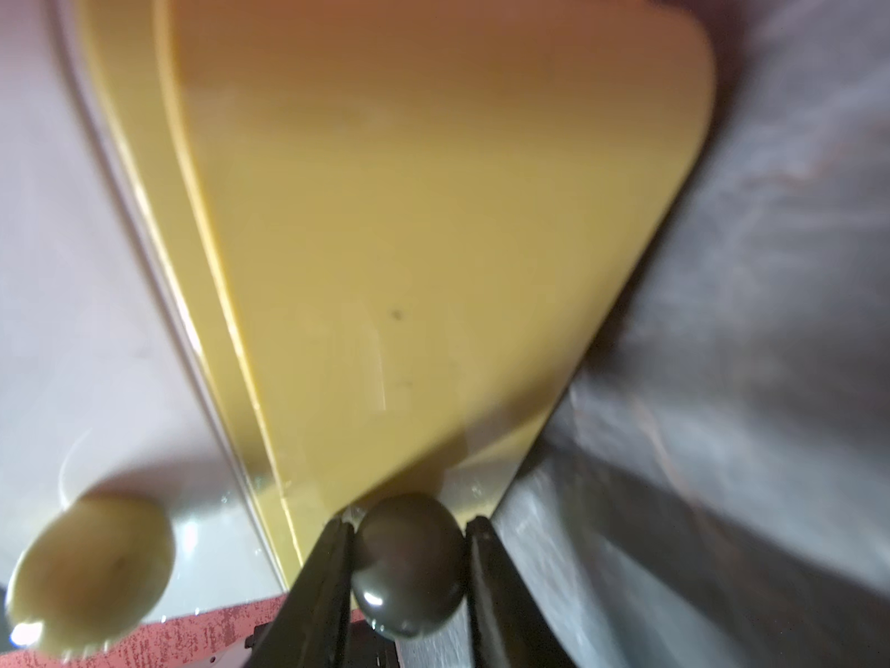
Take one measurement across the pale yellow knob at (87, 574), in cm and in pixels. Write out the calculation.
Real size ≈ 2.7 cm
Endpoints: (40, 534), (140, 620)
Size in pixels = sqrt((140 - 40)^2 + (620 - 534)^2) = 132 px
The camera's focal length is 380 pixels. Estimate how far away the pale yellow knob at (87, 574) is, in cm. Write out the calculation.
Distance from the camera = focal length * real size / size in pixels = 380 * 2.7 / 132 = 7.8 cm
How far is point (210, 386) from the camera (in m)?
0.07
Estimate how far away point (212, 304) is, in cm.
5.2
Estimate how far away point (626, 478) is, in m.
0.07
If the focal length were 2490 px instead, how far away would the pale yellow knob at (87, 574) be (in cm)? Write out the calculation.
Distance from the camera = focal length * real size / size in pixels = 2490 * 2.7 / 132 = 50.9 cm
